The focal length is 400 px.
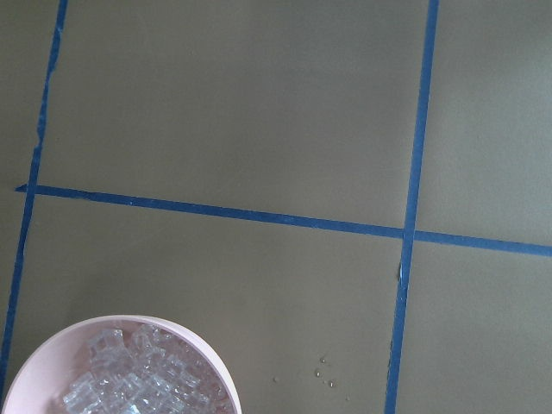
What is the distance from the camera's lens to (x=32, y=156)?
43.7 cm

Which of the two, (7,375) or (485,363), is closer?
(485,363)

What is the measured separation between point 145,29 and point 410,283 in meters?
0.39

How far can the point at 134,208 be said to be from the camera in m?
0.42

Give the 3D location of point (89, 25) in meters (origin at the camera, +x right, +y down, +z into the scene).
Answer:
(-0.209, -0.200, 0.442)

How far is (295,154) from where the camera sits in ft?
1.36

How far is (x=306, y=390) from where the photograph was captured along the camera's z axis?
1.311 feet

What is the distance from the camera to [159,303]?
41.6cm

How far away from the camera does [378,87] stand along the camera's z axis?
413 millimetres

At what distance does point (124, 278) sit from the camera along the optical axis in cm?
42.1

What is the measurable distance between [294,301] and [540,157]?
0.935 feet

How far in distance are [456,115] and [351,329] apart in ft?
0.79

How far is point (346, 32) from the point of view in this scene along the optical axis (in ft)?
1.37

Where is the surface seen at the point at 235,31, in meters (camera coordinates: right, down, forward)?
(-0.045, -0.187, 0.428)

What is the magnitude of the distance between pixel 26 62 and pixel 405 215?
1.466ft

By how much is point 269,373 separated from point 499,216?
279 mm

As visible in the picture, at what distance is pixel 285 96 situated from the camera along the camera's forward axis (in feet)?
1.38

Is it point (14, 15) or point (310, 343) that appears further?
point (14, 15)

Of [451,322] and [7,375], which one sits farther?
[7,375]

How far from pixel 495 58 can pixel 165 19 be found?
350 mm

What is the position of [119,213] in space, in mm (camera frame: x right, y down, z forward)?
(-168, 8, 426)
